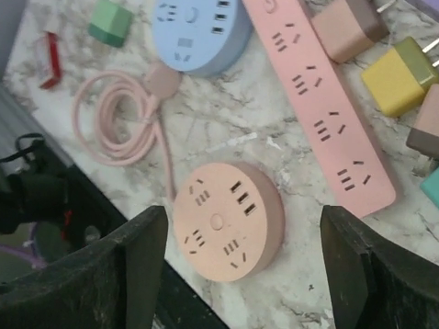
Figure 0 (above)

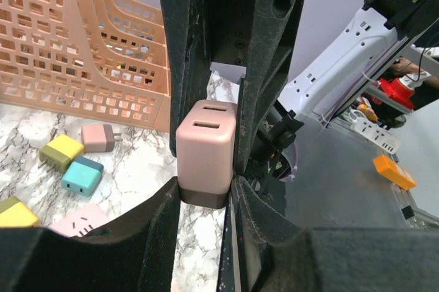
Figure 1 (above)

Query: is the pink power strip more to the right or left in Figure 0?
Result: right
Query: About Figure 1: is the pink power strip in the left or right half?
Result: left
